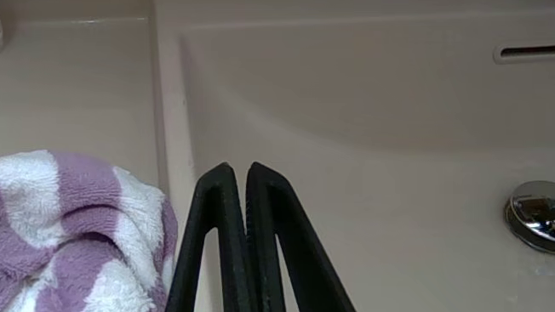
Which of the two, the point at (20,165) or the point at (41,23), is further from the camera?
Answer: the point at (41,23)
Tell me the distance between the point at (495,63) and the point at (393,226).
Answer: 0.176 metres
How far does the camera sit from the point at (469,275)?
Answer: 0.406 metres
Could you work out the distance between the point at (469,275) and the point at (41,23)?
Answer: 0.431 metres
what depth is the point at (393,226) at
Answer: 0.432 metres
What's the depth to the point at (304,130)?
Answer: 0.483 metres
